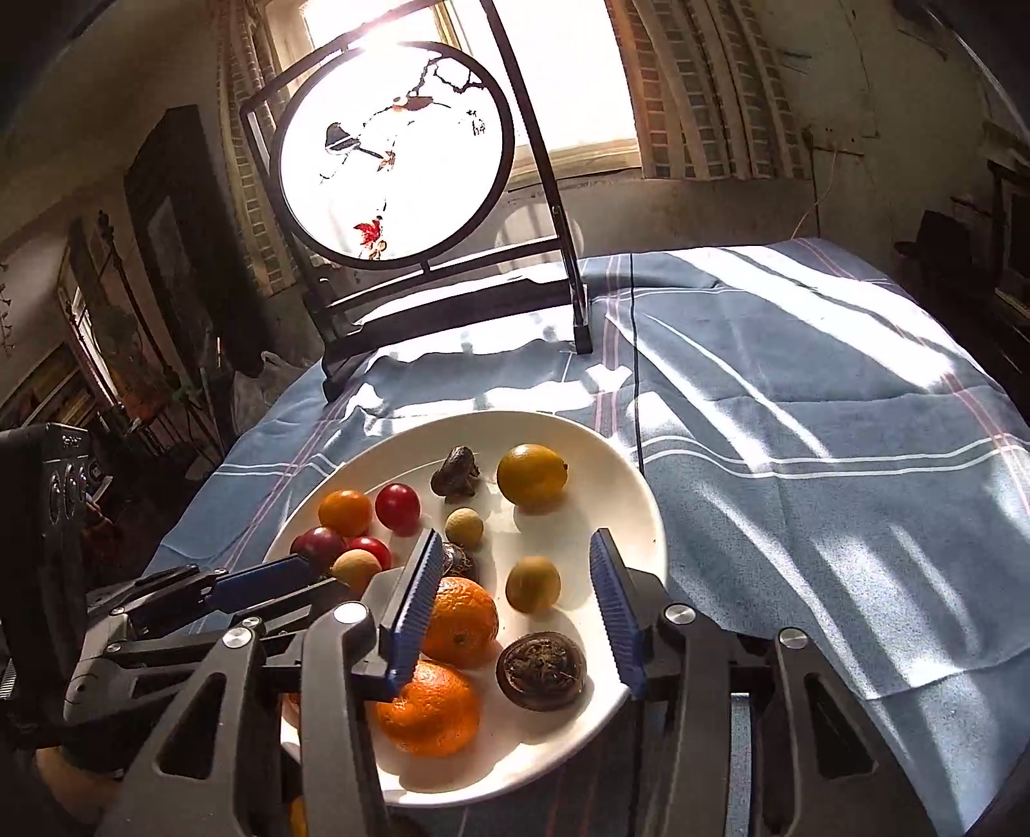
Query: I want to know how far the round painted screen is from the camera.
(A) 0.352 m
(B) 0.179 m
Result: A
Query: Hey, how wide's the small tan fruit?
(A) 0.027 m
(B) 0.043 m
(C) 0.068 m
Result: A
